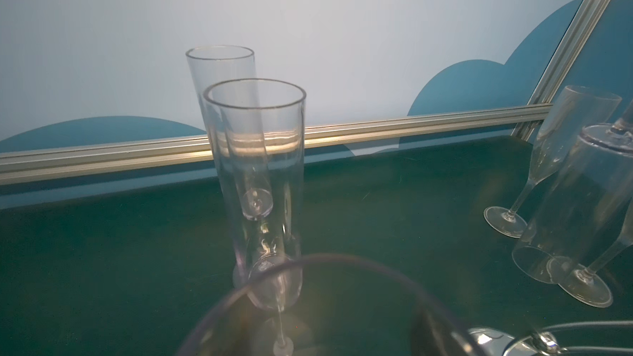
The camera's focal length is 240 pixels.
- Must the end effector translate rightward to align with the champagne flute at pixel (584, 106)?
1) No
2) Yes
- 2
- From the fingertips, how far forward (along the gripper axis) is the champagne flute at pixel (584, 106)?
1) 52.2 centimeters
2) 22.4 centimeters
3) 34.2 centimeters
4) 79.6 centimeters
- 2
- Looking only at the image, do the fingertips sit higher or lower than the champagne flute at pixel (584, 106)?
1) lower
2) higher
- 1
